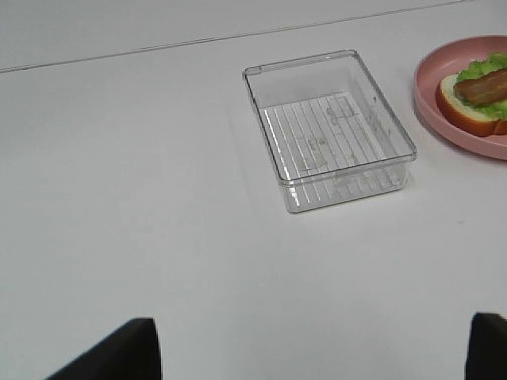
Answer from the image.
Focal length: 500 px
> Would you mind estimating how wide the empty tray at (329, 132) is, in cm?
13.4
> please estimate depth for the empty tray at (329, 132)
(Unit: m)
0.554
